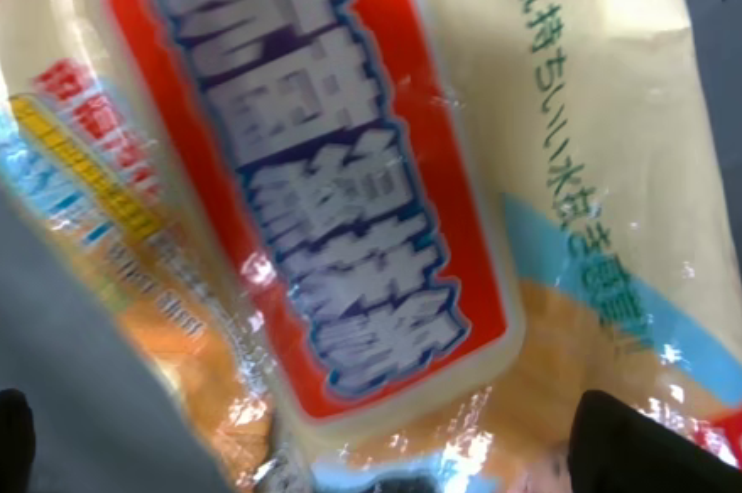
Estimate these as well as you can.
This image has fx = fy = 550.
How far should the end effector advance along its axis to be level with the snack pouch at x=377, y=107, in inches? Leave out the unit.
0.5
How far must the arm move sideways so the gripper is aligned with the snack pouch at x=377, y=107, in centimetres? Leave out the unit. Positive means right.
1.4
